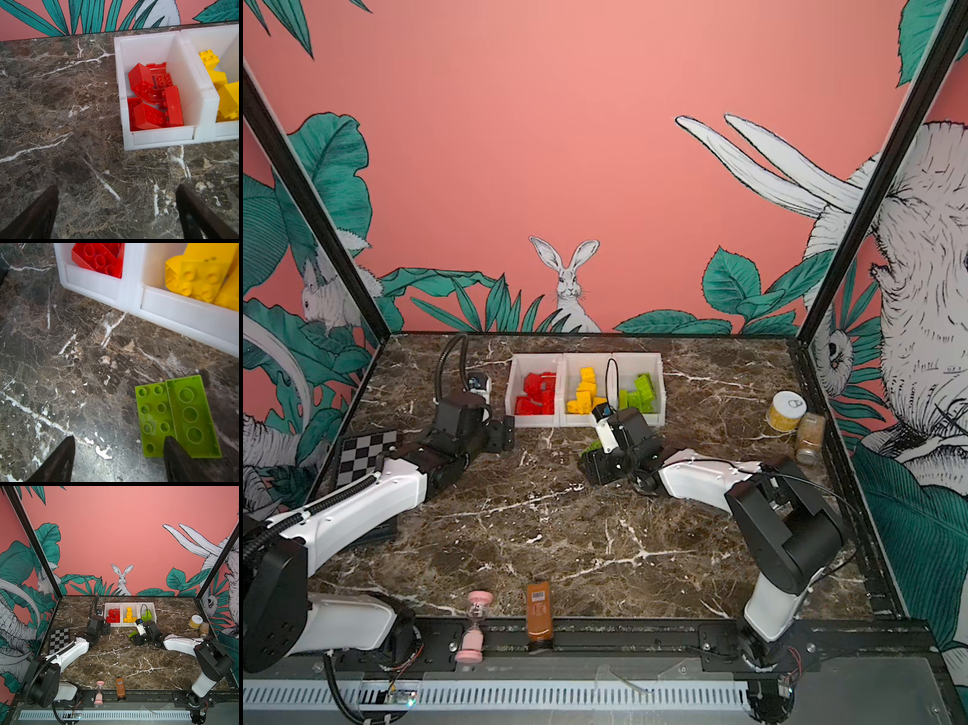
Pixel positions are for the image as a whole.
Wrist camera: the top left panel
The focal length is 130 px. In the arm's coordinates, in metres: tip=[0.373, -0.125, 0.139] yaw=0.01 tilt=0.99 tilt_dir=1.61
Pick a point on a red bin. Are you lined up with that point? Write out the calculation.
Red bin: pixel (161, 138)
Going straight down, the gripper lands at: (117, 195)
Gap right in the image ≈ 0.068 m
Gap up in the image ≈ 0.068 m
Image right, in the arm's axes = (cos(yaw), sin(yaw)) = (cos(0.01), sin(0.01)) = (1.000, 0.010)
Image up, in the arm's axes = (-sin(yaw), cos(yaw)) = (-0.010, 1.000)
Move = gap right × image right + gap up × image up = 0.068 × (1.000, 0.010) + 0.068 × (-0.010, 1.000) = (0.067, 0.069) m
Target = tip + move = (0.373, -0.125) + (0.067, 0.069) = (0.440, -0.056) m
Distance to move = √(0.067² + 0.069²) = 0.096 m
Lined up (within 0.02 m)? 0.096 ≥ 0.02, so no
